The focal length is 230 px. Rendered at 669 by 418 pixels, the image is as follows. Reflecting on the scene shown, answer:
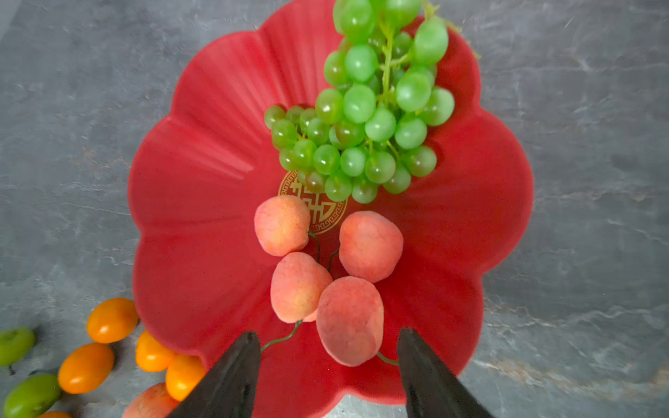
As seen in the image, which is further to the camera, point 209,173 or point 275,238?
point 209,173

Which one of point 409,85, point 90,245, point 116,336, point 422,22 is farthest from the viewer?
point 90,245

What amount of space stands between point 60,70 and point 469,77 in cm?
46.2

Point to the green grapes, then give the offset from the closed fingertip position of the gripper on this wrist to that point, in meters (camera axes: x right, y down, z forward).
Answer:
(364, 119), offset (0.021, -0.097, 0.037)

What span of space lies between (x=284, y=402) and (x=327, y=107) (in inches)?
6.09

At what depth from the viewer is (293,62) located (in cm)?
19.0

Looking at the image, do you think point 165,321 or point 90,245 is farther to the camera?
point 90,245

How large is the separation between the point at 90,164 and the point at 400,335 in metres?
0.344

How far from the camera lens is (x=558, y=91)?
0.173 m

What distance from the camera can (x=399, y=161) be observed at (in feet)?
0.493

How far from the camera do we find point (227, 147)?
0.204 metres

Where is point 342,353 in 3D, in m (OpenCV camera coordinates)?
(0.008, 0.068, 0.118)

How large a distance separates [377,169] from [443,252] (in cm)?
6.0

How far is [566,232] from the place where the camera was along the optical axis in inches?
6.13

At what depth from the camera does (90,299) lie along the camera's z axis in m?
0.224

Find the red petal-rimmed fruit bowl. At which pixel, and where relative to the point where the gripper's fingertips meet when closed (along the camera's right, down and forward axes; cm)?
(202, 216), offset (-10.1, -4.4, 9.5)

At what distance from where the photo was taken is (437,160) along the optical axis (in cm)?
15.7

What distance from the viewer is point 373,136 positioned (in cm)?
13.9

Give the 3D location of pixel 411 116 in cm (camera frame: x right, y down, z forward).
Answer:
(4.8, -4.9, 13.5)
